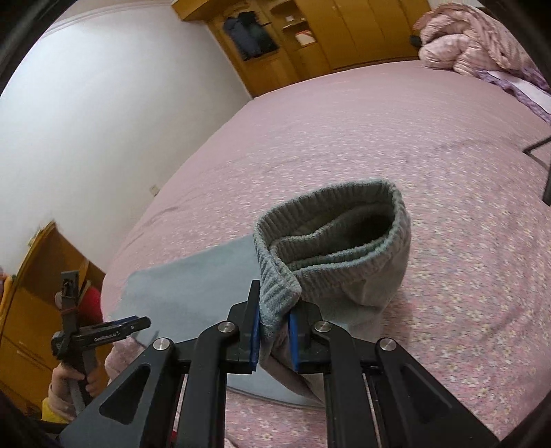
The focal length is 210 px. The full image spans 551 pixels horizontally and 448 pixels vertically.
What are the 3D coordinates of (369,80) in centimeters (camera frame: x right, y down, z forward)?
(42.3, -67.6, 69.1)

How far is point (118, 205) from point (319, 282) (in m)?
1.73

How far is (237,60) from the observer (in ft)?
8.17

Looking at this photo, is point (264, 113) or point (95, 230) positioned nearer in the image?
point (264, 113)

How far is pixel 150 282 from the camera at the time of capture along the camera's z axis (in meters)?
0.35

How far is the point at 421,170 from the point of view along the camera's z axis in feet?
0.82

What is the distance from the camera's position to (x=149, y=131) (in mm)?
1526

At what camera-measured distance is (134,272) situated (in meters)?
0.41

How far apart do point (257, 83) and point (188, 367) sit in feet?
11.87

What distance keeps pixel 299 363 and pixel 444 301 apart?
16.9 cm

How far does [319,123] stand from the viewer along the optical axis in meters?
0.51

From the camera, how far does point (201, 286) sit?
28.4 centimetres

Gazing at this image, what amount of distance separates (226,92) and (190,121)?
0.94 metres

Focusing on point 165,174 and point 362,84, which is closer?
point 362,84

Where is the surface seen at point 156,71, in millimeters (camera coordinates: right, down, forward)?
(-1240, -1693, 1484)

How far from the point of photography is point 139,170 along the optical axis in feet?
4.80

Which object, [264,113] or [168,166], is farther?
[168,166]

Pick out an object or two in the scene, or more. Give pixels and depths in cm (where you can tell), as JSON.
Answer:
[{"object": "pants", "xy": [193, 286], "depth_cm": 29.2}, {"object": "ribbed band", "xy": [344, 221]}]
